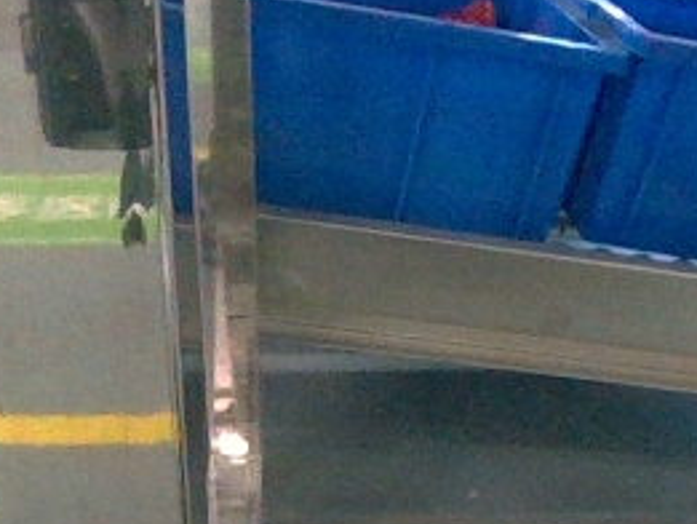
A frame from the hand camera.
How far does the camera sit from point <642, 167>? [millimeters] About 894mm
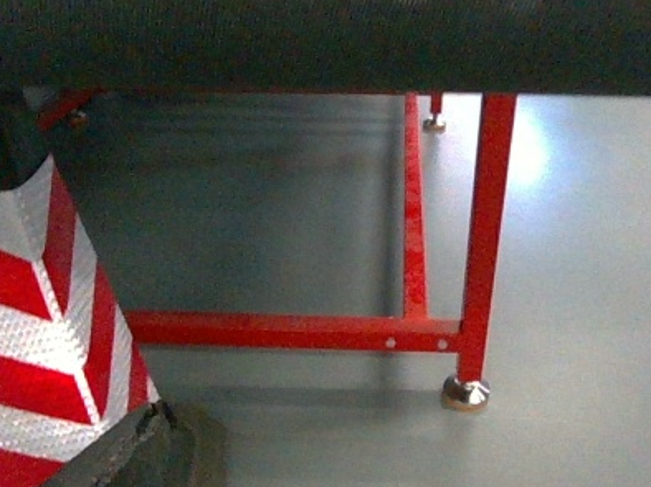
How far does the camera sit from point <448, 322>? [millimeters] About 1047mm
